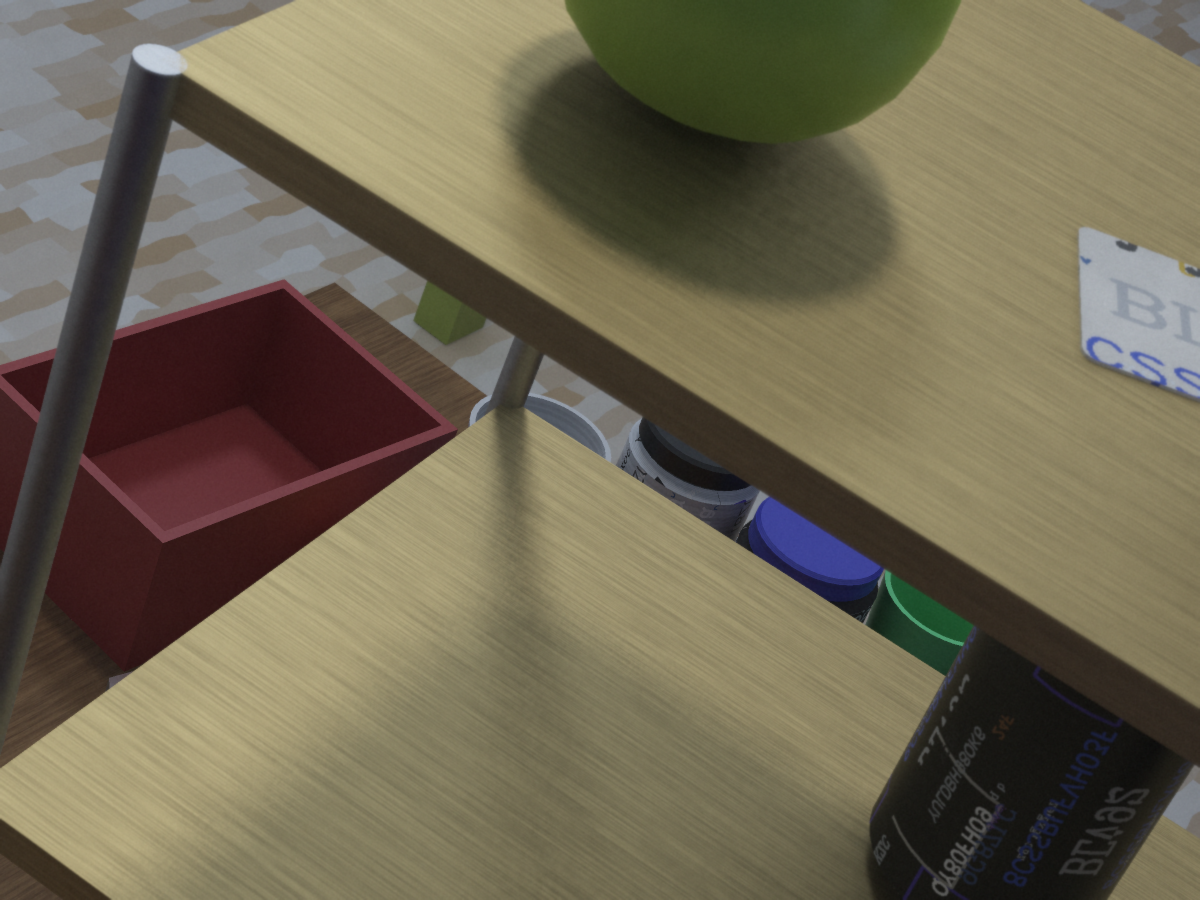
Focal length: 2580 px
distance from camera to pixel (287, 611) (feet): 2.2
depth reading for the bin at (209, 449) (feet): 4.6
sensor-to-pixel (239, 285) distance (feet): 10.6
